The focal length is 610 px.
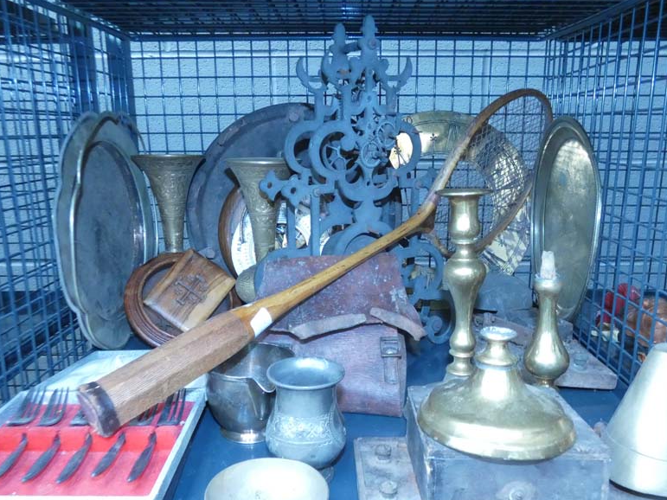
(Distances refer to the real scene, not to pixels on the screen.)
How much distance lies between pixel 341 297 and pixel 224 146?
1.74ft

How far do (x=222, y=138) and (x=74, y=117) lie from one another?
1.03ft

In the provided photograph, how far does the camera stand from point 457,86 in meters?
1.83

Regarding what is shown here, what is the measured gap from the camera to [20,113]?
111 centimetres

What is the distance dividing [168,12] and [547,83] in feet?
3.12

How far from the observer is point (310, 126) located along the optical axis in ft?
3.81

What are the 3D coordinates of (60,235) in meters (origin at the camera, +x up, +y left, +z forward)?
(0.03, 0.49, 1.11)

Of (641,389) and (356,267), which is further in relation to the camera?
(356,267)

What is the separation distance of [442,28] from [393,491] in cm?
116

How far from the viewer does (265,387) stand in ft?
2.96

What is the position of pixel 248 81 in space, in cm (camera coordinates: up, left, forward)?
(51, 26, 189)

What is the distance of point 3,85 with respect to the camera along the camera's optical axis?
114 cm

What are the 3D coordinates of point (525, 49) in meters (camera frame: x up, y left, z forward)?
(0.55, -0.53, 1.69)

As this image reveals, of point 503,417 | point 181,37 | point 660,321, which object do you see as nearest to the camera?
point 503,417

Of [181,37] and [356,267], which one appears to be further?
[181,37]

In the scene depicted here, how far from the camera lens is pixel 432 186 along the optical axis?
3.96 ft

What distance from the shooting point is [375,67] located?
1167mm

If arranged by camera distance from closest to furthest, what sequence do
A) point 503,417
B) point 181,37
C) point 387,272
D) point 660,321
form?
1. point 503,417
2. point 660,321
3. point 387,272
4. point 181,37

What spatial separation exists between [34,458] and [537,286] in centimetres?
75

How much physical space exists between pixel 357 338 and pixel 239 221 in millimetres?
504

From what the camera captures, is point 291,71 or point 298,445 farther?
point 291,71

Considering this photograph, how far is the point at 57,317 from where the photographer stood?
120 cm

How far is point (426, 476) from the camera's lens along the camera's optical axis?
2.37ft
